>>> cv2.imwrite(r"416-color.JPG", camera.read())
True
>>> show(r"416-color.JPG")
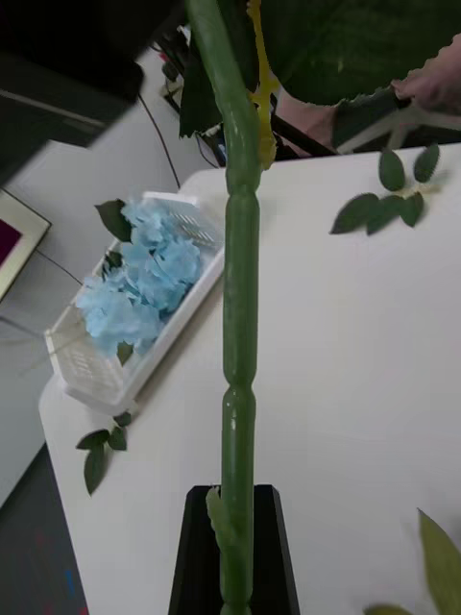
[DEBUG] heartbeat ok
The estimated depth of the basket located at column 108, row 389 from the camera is 64 cm.
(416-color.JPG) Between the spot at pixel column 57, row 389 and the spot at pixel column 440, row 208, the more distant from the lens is the spot at pixel column 57, row 389.
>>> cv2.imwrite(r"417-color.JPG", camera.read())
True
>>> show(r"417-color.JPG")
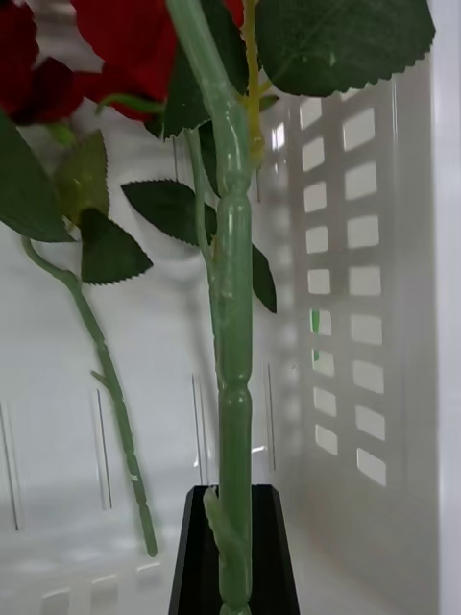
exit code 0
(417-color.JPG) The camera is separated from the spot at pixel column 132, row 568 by 22 cm.
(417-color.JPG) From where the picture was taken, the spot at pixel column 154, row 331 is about 22 cm away.
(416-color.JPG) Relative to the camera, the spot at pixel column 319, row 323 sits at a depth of 45 cm.
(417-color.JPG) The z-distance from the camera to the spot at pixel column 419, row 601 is 18 cm.
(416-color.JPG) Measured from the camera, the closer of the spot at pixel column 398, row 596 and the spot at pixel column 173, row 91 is the spot at pixel column 398, row 596.
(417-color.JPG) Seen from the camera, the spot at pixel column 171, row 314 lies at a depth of 23 cm.
